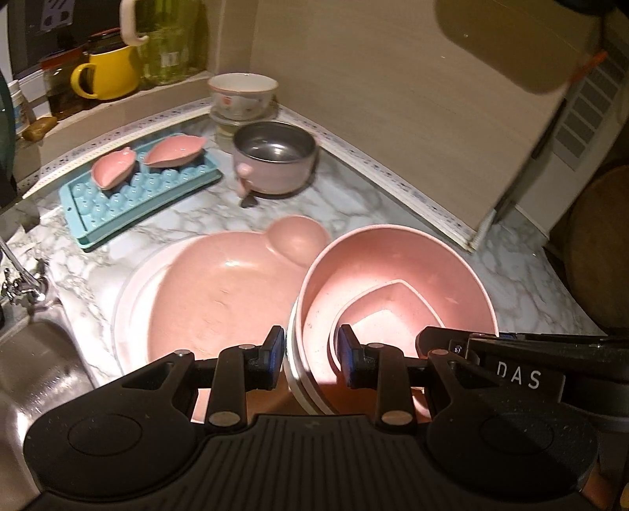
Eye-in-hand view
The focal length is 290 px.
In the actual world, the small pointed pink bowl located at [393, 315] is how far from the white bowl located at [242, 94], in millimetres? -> 378
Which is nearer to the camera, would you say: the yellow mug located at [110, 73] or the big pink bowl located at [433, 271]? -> big pink bowl
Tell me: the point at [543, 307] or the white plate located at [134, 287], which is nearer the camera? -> white plate located at [134, 287]
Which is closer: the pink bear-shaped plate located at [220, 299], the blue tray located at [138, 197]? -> pink bear-shaped plate
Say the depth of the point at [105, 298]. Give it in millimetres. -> 283
